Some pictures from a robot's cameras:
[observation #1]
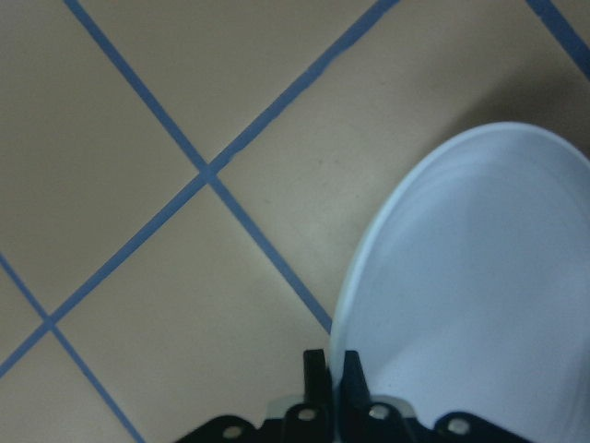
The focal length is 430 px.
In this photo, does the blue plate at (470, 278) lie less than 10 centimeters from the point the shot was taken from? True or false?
false

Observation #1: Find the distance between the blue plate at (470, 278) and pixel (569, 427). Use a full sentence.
Taking depth into account, the blue plate at (470, 278) and pixel (569, 427) are 10.7 centimeters apart.

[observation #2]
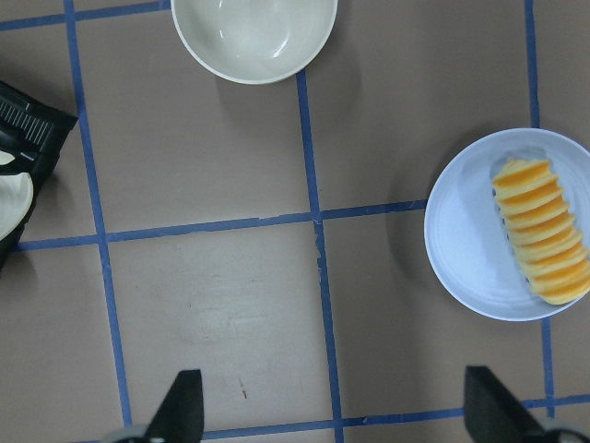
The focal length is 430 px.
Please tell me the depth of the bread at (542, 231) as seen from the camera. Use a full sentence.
The distance between the camera and the bread at (542, 231) comes out to 42.4 centimeters.

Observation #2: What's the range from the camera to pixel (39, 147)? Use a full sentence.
Along the camera's viewing axis, pixel (39, 147) is 44.3 centimeters out.

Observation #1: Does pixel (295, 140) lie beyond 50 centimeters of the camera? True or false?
false

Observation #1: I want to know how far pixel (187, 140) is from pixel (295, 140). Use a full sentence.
Measured in 3D, the distance from pixel (187, 140) to pixel (295, 140) is 8.8 centimeters.

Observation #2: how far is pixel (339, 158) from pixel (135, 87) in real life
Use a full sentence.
Pixel (339, 158) lies at a distance from pixel (135, 87) of about 23.3 centimeters.

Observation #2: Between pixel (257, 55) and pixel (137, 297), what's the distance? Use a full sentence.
Pixel (257, 55) and pixel (137, 297) are 29.5 centimeters apart.

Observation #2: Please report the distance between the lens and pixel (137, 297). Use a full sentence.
Looking through the camera, pixel (137, 297) is about 48.0 centimeters away.

